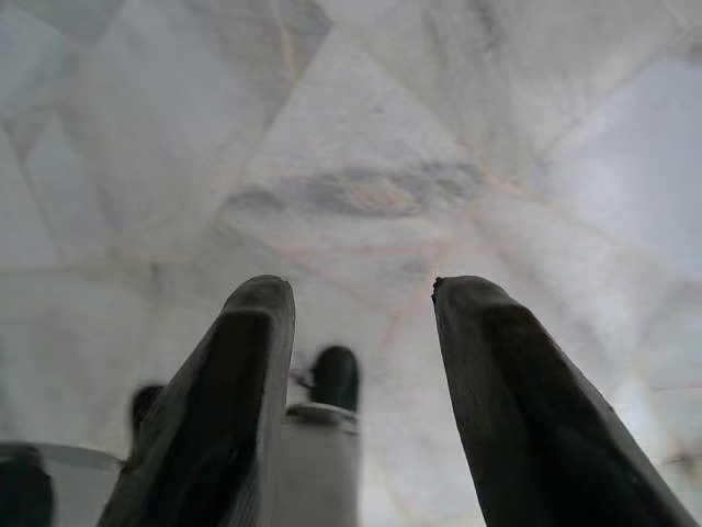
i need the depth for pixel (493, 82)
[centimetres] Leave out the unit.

67.0

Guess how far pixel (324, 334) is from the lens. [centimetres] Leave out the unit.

65.7

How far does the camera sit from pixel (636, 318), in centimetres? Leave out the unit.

63.1

